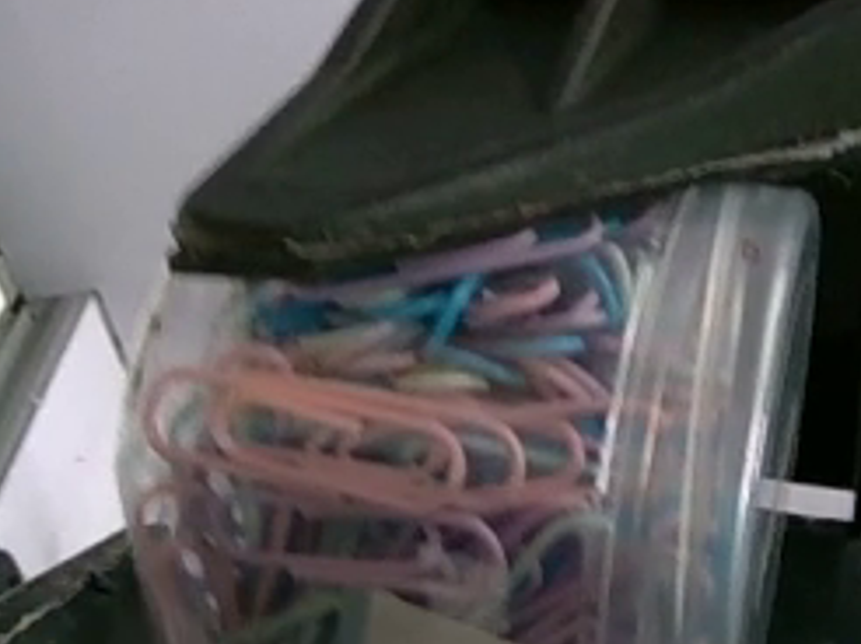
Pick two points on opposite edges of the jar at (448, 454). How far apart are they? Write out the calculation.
Actual size ~ 5.3 cm
Edges: (130, 407), (771, 502)
Apparent size = sqrt((771 - 130)**2 + (502 - 407)**2) = 648 px
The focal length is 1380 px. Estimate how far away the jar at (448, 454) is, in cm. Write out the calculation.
Depth = focal length * actual size / apparent size = 1380 * 5.3 / 648 = 11.3 cm
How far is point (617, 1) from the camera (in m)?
0.135
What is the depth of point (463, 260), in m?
0.110
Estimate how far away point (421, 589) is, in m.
0.109
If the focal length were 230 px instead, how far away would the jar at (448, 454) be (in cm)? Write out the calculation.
Depth = focal length * actual size / apparent size = 230 * 5.3 / 648 = 1.9 cm
